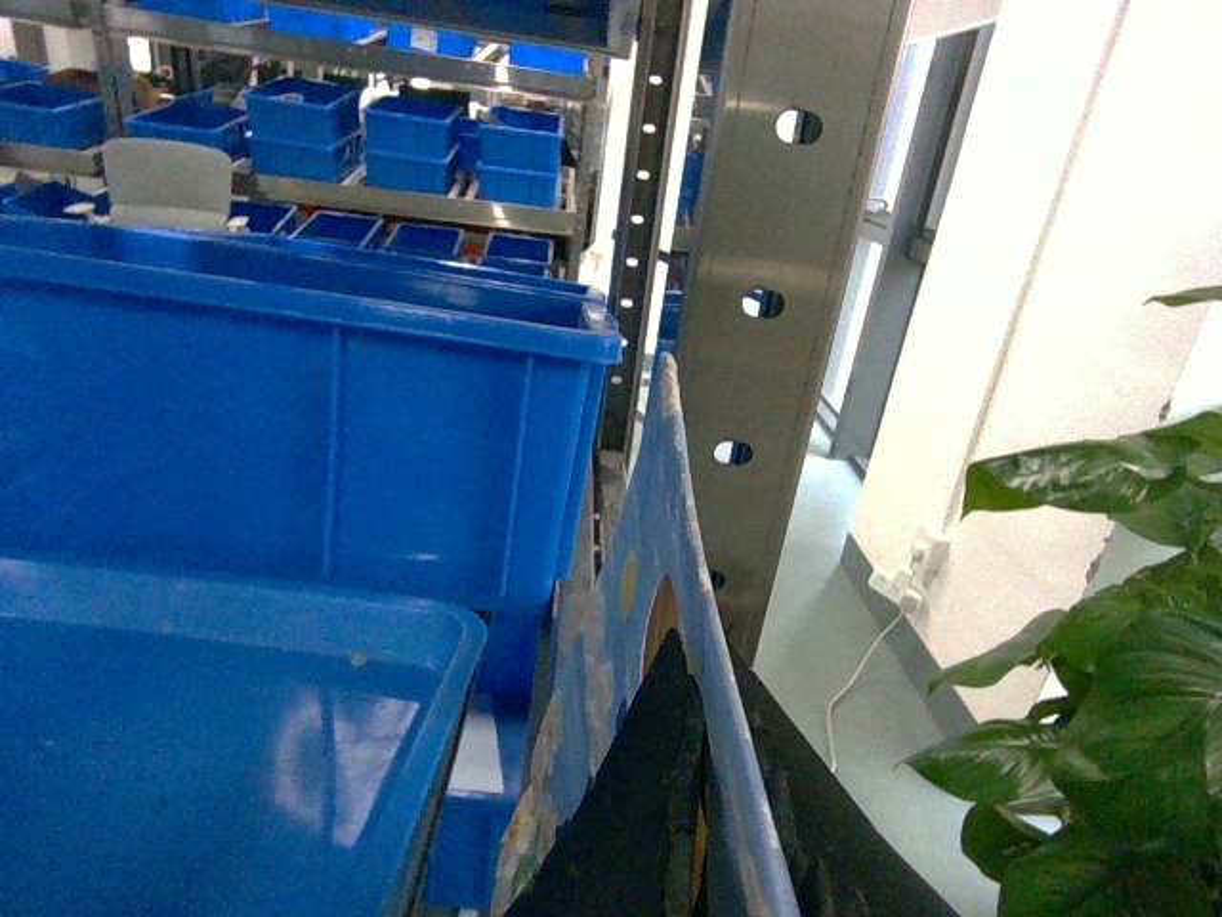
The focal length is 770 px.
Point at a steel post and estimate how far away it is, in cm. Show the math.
Position in the image: (795, 287)
Edge pixels: (684, 300), (836, 332)
Span in the image = sqrt((836 - 684)**2 + (332 - 300)**2) = 155 px
Real span ~ 5.0 cm
Depth = focal length * real span / span in the image = 770 * 5.0 / 155 = 24.8 cm
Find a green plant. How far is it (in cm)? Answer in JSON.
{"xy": [1091, 631], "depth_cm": 88.8}
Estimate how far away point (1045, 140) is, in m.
1.369
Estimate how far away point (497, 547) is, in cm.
42.5
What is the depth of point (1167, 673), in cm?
79.0
